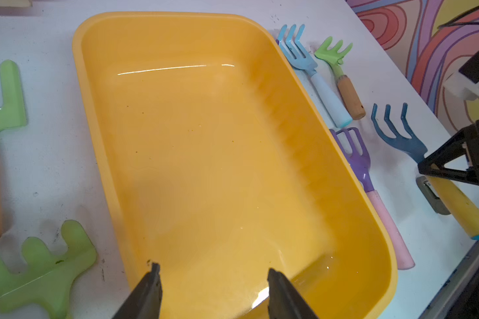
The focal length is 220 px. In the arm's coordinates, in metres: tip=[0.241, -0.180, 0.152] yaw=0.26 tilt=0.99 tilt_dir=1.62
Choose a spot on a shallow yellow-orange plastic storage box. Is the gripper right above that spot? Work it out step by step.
Shallow yellow-orange plastic storage box: at (234, 192)
Spot straight below the gripper: (168, 284)
Gap right in the picture ~ 0.073 m
Gap up in the picture ~ 0.093 m
Picture right, in the arm's axes = (cos(yaw), sin(yaw)) = (cos(0.26), sin(0.26)) = (0.966, 0.257)
Picture up, in the arm's axes = (-sin(yaw), cos(yaw)) = (-0.257, 0.966)
Move = gap right * picture right + gap up * picture up = 0.073 * (0.966, 0.257) + 0.093 * (-0.257, 0.966) = (0.047, 0.109) m
New position = tip + move = (0.241, -0.180) + (0.047, 0.109) = (0.288, -0.071) m
Distance to move = sqrt(0.047**2 + 0.109**2) = 0.119 m
Lined up (within 0.02 m)? 0.119 >= 0.02, so no
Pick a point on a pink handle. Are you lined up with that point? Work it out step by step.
Pink handle: at (403, 255)
Spot straight below the gripper: (168, 284)
Gap right in the picture ~ 0.309 m
Gap up in the picture ~ 0.030 m
Picture right, in the arm's axes = (cos(yaw), sin(yaw)) = (cos(0.26), sin(0.26)) = (0.966, 0.257)
Picture up, in the arm's axes = (-sin(yaw), cos(yaw)) = (-0.257, 0.966)
Move = gap right * picture right + gap up * picture up = 0.309 * (0.966, 0.257) + 0.030 * (-0.257, 0.966) = (0.291, 0.108) m
New position = tip + move = (0.241, -0.180) + (0.291, 0.108) = (0.532, -0.072) m
Distance to move = sqrt(0.291**2 + 0.108**2) = 0.310 m
Lined up (within 0.02 m)? 0.310 >= 0.02, so no
